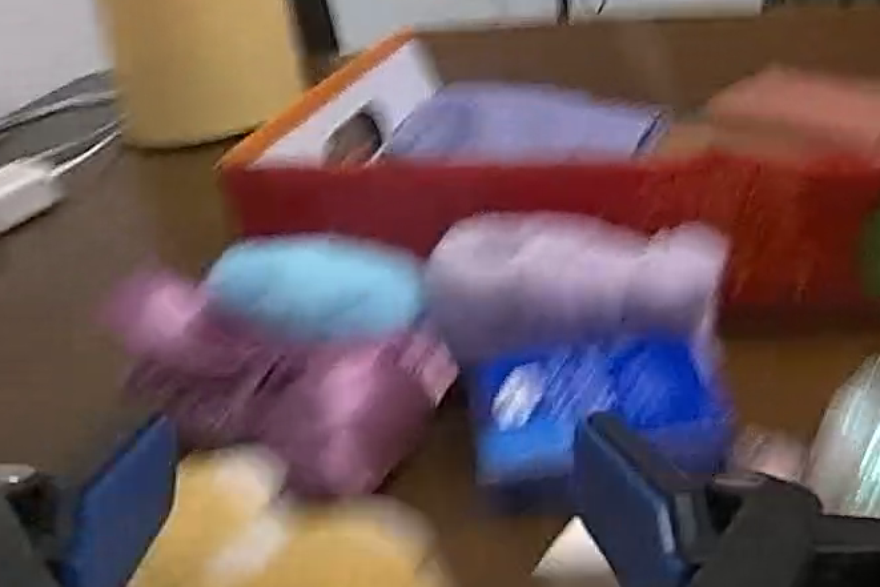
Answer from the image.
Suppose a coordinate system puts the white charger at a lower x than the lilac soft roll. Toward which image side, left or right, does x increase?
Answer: right
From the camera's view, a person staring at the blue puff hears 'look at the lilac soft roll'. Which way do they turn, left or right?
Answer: right
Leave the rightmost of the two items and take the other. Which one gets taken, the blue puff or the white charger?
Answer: the white charger
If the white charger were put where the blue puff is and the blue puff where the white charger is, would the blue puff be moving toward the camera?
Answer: no
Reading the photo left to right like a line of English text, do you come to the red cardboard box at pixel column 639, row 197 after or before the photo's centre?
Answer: after
